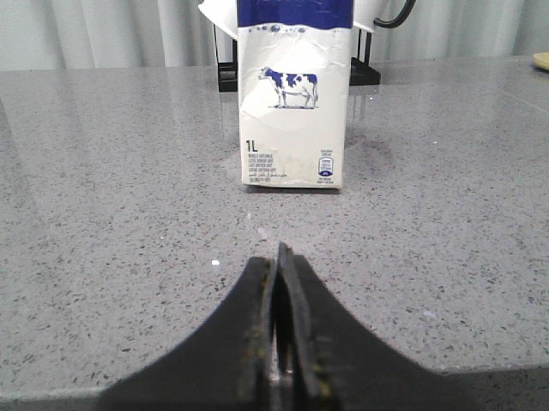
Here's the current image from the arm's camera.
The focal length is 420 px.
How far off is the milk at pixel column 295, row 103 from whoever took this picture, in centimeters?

Roughly 27.8 centimeters

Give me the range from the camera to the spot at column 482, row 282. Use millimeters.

Roughly 217 millimeters

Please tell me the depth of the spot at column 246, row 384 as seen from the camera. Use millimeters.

Roughly 60 millimeters

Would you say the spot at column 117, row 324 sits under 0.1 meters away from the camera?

Nope

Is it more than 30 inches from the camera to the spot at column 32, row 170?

Nope

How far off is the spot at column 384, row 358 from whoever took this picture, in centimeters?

Roughly 6.8 centimeters

